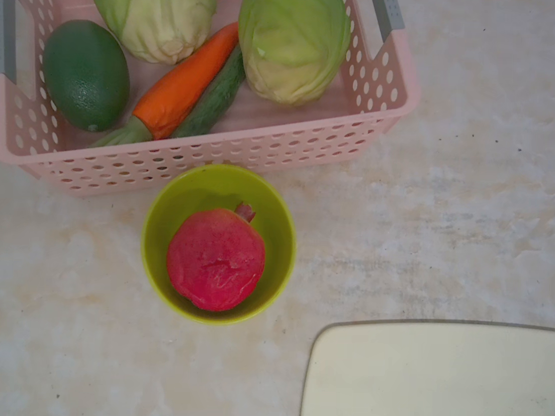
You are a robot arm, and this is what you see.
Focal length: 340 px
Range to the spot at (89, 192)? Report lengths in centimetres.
26.9cm

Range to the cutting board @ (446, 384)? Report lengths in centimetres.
27.9cm

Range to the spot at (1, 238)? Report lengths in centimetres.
25.3cm

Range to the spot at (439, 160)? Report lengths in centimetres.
33.9cm

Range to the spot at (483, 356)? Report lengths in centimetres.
29.1cm

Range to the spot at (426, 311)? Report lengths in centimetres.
29.6cm

